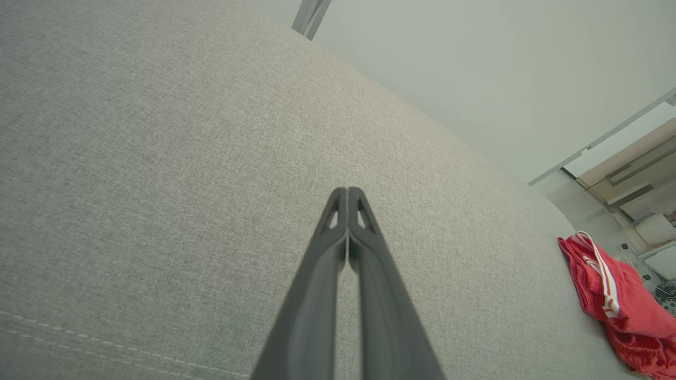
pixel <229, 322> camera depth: 0.15 m
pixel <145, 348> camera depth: 0.13 m
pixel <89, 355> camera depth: 0.12 m
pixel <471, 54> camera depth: 0.68 m
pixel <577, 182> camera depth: 2.53 m
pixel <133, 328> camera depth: 0.13 m
